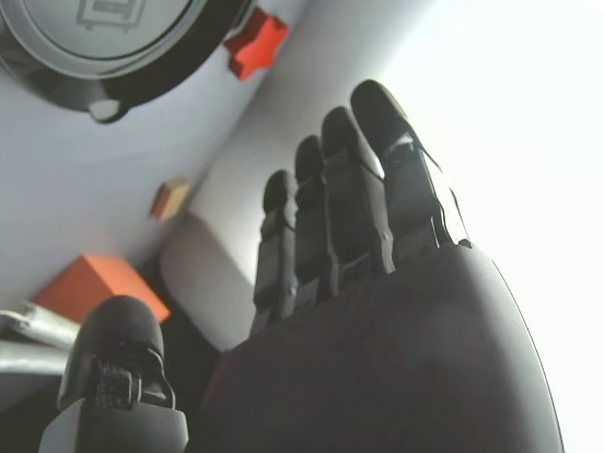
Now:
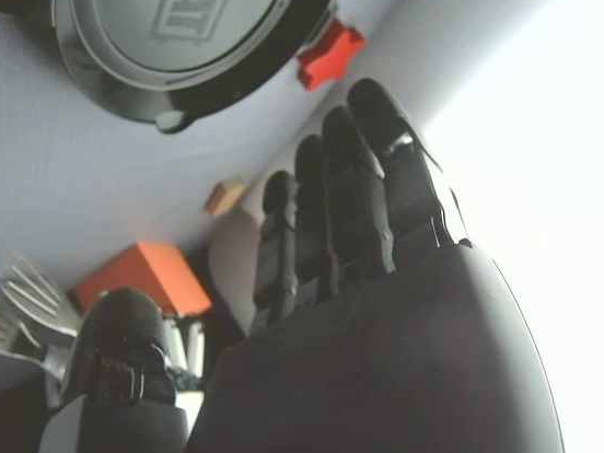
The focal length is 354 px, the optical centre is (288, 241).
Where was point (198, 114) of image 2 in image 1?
[133, 103]
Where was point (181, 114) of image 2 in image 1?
[115, 103]
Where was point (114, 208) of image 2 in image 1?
[54, 215]
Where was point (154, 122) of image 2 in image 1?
[88, 110]
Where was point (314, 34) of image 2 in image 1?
[239, 20]
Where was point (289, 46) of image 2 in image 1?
[217, 33]
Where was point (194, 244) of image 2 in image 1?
[143, 254]
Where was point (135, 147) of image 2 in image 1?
[71, 144]
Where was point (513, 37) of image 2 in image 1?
[419, 17]
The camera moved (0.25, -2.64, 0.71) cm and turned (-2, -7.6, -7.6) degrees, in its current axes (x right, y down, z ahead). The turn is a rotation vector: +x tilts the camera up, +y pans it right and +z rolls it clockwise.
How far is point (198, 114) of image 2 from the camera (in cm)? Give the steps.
In image 1: (133, 103)
Lens distortion: small
Without the rotation = (133, 103) rotated by (2, 7.6, 7.6) degrees = (204, 79)
Shift in y = 79 − 114 = -35 px
Pixels from centre = 79 − 241 = -162 px
Depth = (focal length × move down − pixels from centre × move ahead) ÷ shift = (354 × (-2.64) − (-162) × 0.71) ÷ (-35) = (-934.56 − (-115.02)) ÷ (-35) = -819.54 ÷ (-35) = 23.4 cm
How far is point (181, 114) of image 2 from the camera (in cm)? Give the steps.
In image 1: (115, 103)
Lens distortion: small
Without the rotation = (115, 103) rotated by (2, 7.6, 7.6) degrees = (187, 78)
Shift in y = 78 − 114 = -36 px
Pixels from centre = 78 − 241 = -163 px
Depth = (focal length × move down − pixels from centre × move ahead) ÷ shift = (354 × (-2.64) − (-163) × 0.71) ÷ (-36) = (-934.56 − (-115.73)) ÷ (-36) = -818.83 ÷ (-36) = 22.7 cm
